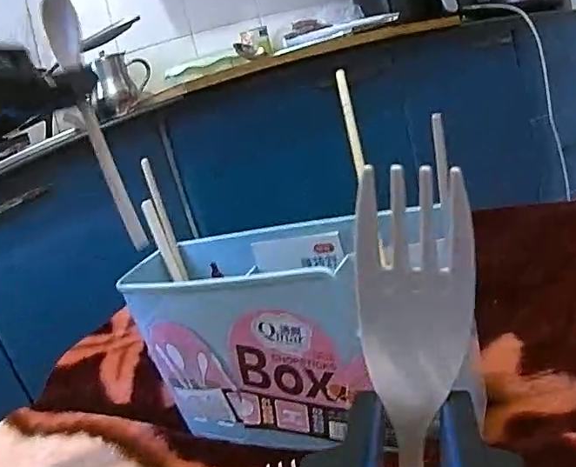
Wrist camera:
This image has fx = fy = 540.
distance from the surface at (460, 136) to the surface at (484, 104) is roughly 4.2 inches
By my estimate, the surface at (484, 104) is 44.8 inches from the camera.
The distance from the surface at (32, 444) to the surface at (374, 20) is 41.4 inches.
The surface at (181, 151) lies at roughly 33.7 inches from the camera.
In this photo, of the surface at (487, 72) and the surface at (32, 444), the more distant one is the surface at (487, 72).
